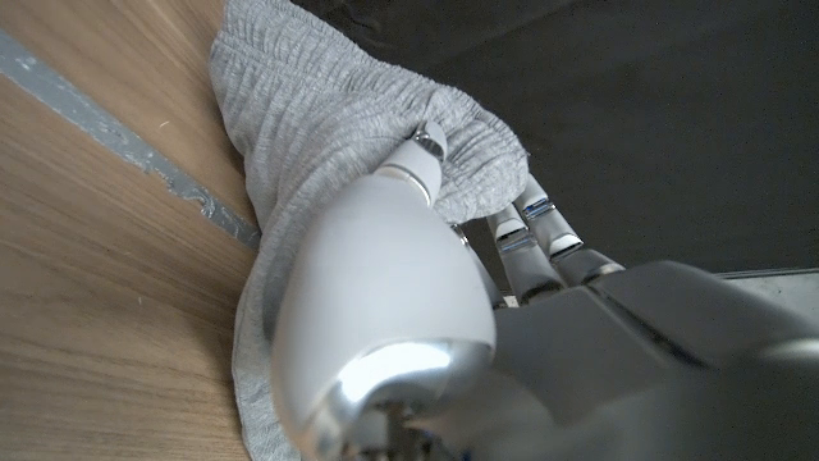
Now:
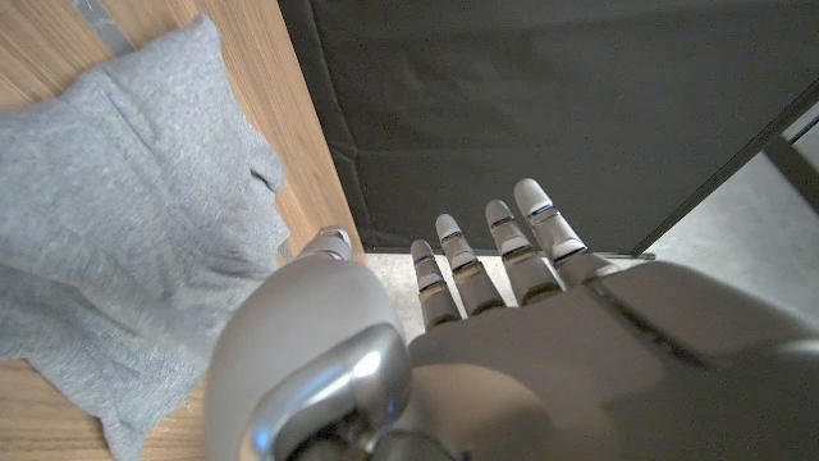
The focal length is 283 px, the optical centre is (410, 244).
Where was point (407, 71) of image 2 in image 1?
hidden
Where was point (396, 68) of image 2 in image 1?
hidden
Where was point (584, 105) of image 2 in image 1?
[725, 123]
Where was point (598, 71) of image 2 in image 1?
[741, 83]
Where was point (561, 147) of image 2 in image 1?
[696, 172]
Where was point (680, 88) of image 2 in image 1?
out of view
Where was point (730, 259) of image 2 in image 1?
out of view
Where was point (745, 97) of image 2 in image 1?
out of view
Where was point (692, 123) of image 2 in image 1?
out of view
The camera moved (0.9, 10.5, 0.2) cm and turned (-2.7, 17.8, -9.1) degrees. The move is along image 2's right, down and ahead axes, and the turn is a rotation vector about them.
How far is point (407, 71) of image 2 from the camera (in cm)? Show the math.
Match in image 1: hidden, so can't triangulate
Depth ≈ 46.0 cm
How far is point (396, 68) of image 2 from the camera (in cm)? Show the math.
Match in image 1: hidden, so can't triangulate
Depth ≈ 45.9 cm
